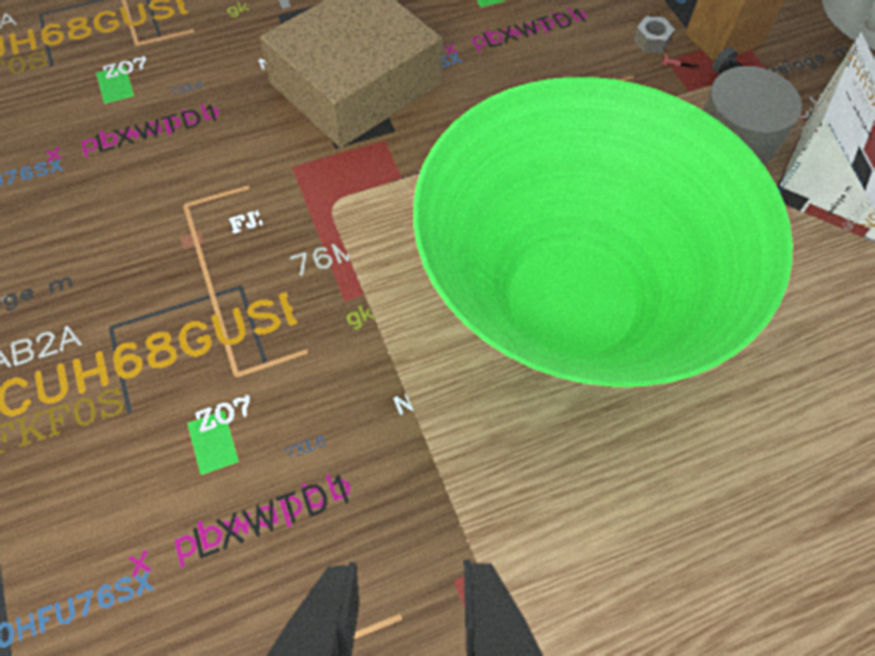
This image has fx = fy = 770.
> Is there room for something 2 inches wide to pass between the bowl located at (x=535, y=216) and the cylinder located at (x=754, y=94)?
yep
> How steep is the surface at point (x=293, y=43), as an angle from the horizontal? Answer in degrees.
about 0°
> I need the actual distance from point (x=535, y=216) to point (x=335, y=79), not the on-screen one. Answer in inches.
about 5 inches
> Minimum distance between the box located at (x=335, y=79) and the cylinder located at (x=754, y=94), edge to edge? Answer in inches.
about 6 inches
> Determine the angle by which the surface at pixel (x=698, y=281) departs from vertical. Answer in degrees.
about 34°
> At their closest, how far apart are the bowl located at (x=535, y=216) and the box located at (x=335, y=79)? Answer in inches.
about 3 inches
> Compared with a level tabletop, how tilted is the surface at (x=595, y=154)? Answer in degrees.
about 56°
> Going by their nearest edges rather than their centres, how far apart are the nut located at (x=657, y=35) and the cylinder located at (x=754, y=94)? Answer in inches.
about 2 inches
